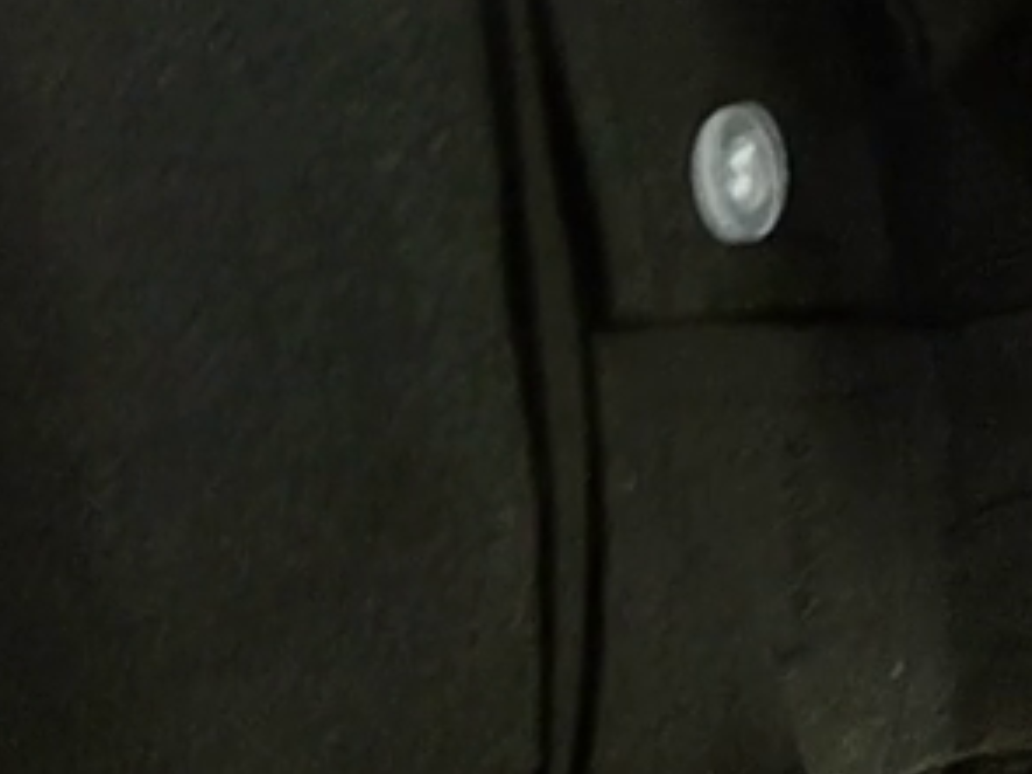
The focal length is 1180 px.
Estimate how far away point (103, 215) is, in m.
0.07
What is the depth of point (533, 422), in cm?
8.2
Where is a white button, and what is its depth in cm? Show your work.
Position in the image: (739, 169)
Endpoints: (741, 103), (741, 243)
Apparent span = 243 - 103 = 140 px
Real span: about 1.2 cm
Depth = focal length * real span / apparent span = 1180 * 1.2 / 140 = 10.1 cm
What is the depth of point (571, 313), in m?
0.08
